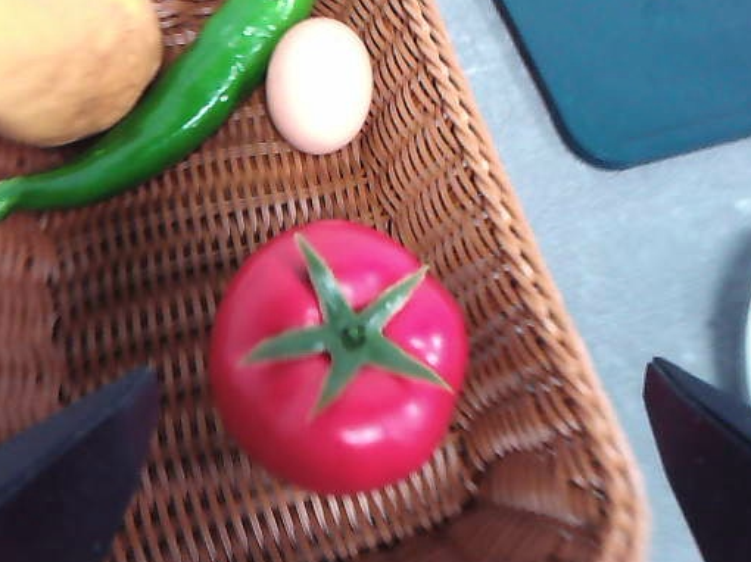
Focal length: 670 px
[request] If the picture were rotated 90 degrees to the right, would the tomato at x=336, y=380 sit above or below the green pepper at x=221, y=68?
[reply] Below
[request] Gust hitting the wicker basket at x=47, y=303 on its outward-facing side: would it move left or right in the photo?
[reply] Right
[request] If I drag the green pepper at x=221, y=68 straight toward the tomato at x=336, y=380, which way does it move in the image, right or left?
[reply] Right
